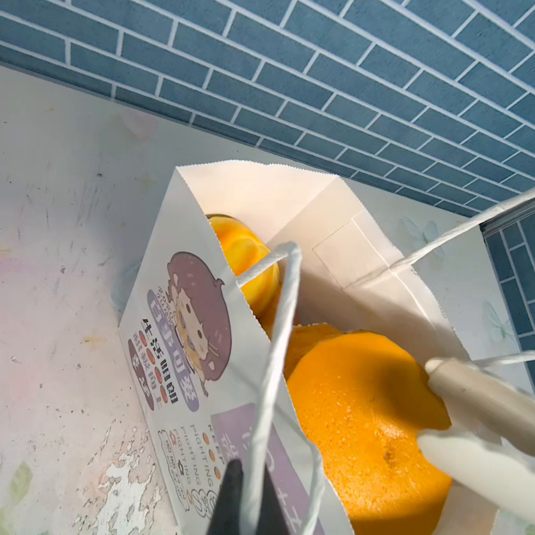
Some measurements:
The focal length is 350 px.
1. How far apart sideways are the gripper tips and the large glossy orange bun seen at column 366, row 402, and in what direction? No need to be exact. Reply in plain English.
For the large glossy orange bun seen at column 366, row 402: 62 mm right.
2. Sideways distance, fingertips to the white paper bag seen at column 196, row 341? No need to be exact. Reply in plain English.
Something like 21 mm left.
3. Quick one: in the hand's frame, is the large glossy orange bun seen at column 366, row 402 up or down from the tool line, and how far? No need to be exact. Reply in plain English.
In gripper coordinates, the vertical correction needed to align with the large glossy orange bun seen at column 366, row 402 is 46 mm down.
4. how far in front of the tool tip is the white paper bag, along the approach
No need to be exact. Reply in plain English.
Approx. 72 mm.
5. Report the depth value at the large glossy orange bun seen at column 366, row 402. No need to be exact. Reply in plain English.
That's 175 mm.
